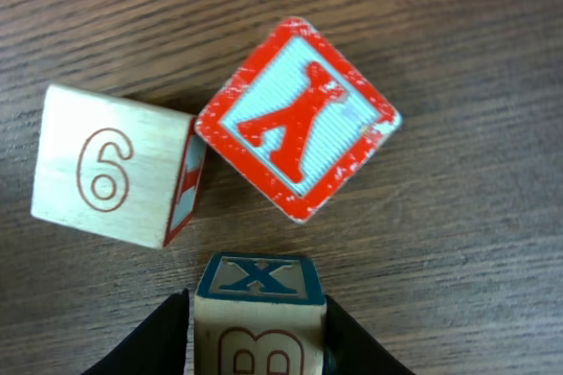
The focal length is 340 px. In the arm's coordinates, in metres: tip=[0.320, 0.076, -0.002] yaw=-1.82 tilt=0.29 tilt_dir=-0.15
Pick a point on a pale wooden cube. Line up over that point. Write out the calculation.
Pale wooden cube: at (122, 149)
Going straight down, the gripper lands at: (250, 310)
Error right in the image ~ -0.026 m
Error up in the image ~ 0.045 m
Image right, in the arm's axes = (cos(yaw), sin(yaw)) = (cos(-1.82), sin(-1.82)) = (-0.247, -0.969)
Image up, in the arm's axes = (-sin(yaw), cos(yaw)) = (0.969, -0.247)
Move = error right * image right + error up * image up = -0.026 * (-0.247, -0.969) + 0.045 * (0.969, -0.247) = (0.050, 0.014) m
Target = tip + move = (0.320, 0.076) + (0.050, 0.014) = (0.370, 0.090) m
Distance to move = sqrt(0.050**2 + 0.014**2) = 0.052 m
Lined up to begin with (within 0.02 m)? 0.052 >= 0.02, so no
